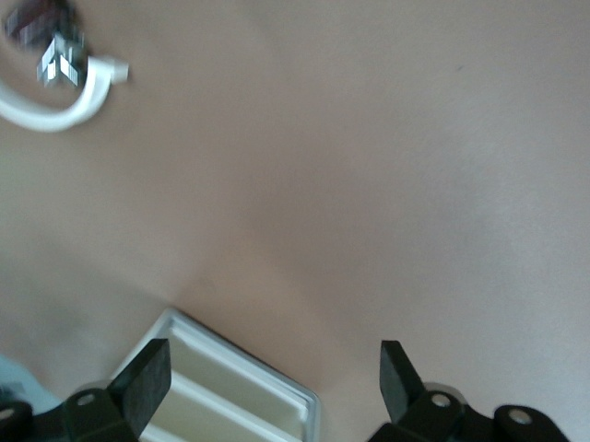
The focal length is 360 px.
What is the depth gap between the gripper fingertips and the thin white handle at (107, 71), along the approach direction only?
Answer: approx. 7.1 inches
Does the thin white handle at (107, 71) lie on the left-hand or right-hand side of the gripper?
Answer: left
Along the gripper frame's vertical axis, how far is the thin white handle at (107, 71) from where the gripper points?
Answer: up by 7.5 inches
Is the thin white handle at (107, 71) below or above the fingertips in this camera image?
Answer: above
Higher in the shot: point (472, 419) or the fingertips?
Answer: the fingertips
